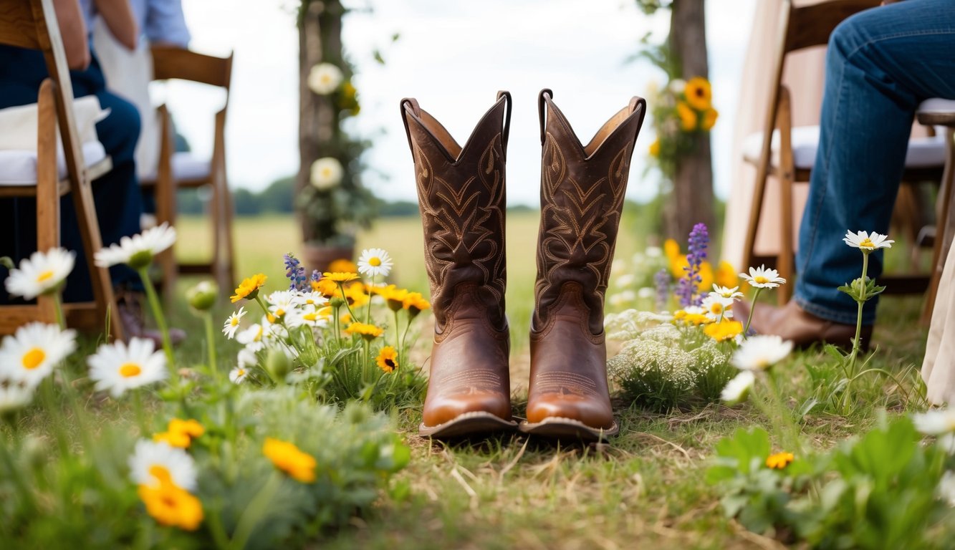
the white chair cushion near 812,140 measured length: 31.4 cm
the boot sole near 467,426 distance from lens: 100.5 cm
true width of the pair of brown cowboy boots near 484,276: 20.3 cm
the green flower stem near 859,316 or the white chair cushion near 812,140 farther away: the white chair cushion
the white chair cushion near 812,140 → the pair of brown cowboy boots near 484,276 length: 66.7 cm
